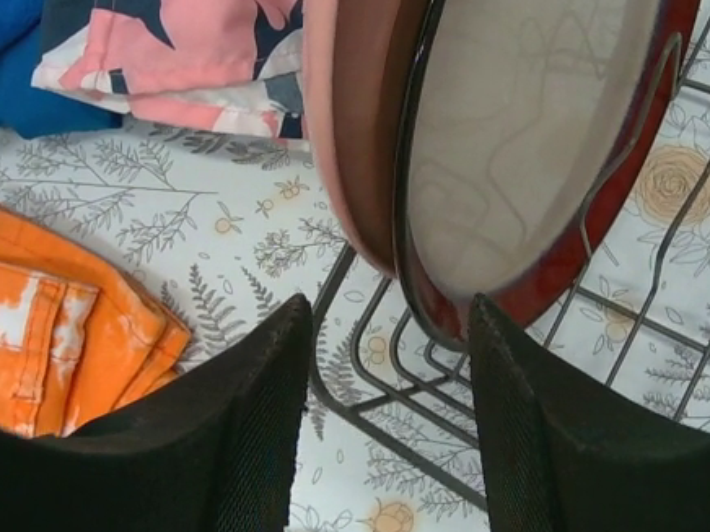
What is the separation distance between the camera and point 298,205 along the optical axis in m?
0.339

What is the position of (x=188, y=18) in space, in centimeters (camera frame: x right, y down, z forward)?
(-7.1, -10.5, 26.9)

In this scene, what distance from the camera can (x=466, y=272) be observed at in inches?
8.65

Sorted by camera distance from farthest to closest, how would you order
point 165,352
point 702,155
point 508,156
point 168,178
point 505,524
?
point 168,178, point 165,352, point 702,155, point 508,156, point 505,524

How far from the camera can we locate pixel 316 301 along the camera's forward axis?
0.331 metres

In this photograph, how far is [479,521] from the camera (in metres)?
0.302

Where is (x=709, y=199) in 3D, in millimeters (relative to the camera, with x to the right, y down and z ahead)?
(165, -31, 286)

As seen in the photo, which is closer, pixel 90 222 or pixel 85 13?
pixel 85 13

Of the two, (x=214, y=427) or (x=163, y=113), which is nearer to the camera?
(x=214, y=427)

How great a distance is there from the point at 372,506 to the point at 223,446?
0.858 feet

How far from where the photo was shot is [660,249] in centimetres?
28.8

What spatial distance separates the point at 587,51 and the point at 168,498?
20.9 cm

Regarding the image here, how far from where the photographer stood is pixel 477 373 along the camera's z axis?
4.78 inches

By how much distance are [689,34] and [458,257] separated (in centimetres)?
15.7

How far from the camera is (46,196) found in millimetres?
381

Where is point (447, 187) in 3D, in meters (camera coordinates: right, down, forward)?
(0.027, -0.023, 0.187)

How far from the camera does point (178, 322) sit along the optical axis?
0.337 meters

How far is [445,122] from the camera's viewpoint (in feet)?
0.570

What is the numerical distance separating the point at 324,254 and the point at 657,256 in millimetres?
162

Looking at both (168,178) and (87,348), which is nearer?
(87,348)

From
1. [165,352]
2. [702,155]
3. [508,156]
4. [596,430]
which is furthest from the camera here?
[165,352]

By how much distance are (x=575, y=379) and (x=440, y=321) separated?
0.342 feet

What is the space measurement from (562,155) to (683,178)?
9.6 centimetres
